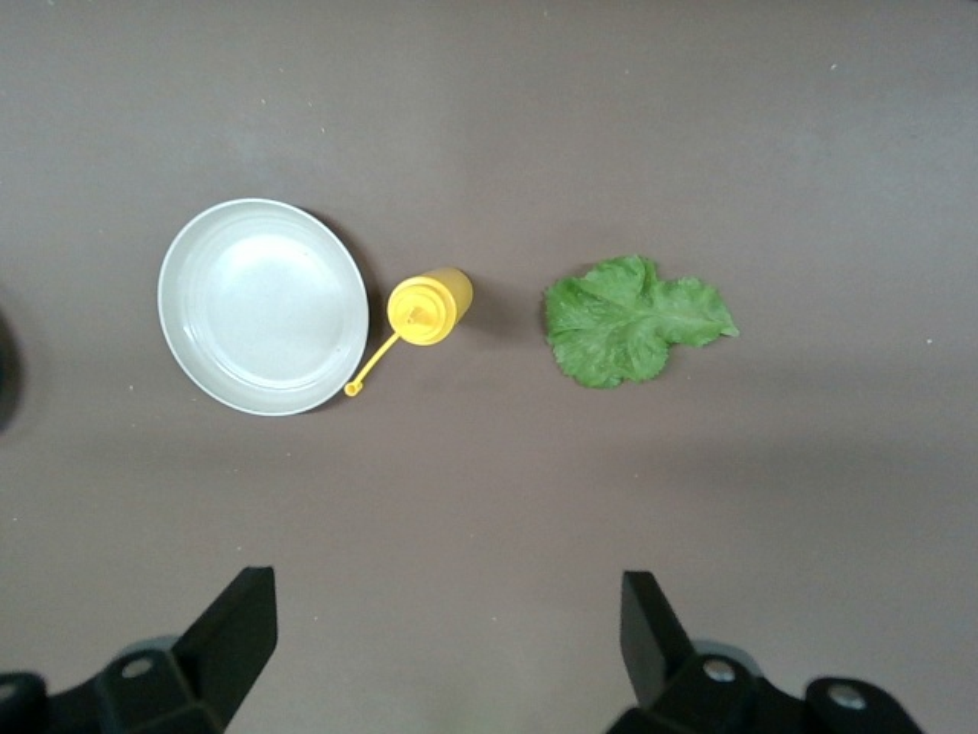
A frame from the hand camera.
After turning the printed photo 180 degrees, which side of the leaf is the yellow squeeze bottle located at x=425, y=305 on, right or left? Right
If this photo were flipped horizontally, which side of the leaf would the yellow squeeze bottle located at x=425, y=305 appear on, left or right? Right
